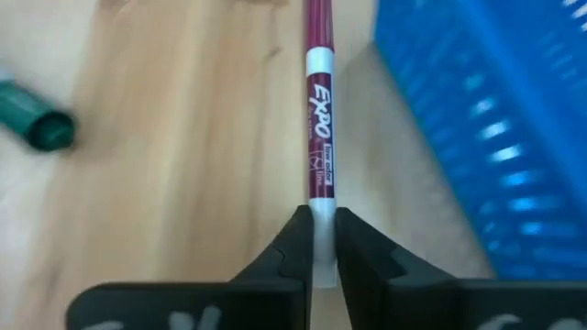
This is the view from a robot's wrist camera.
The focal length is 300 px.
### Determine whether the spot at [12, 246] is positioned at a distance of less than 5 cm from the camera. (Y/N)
N.

